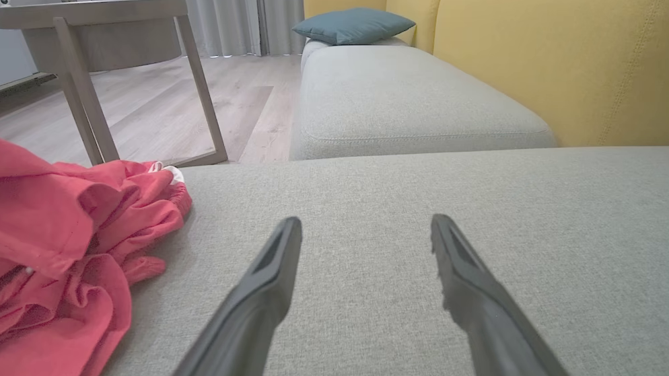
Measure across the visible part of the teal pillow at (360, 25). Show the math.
Actual size ≈ 66.2 cm
Edges: (293, 28), (414, 23)
Apparent size = √((414 - 293)² + (28 - 23)²) = 121 px
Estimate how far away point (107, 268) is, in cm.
22.6
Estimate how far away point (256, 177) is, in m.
0.42
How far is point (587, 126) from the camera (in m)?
0.67
